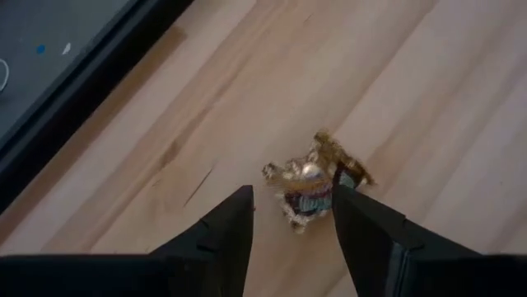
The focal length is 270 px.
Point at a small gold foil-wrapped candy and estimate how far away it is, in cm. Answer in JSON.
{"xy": [302, 180], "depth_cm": 12.8}
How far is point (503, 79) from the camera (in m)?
0.135
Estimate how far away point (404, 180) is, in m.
0.132
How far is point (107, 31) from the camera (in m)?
0.168
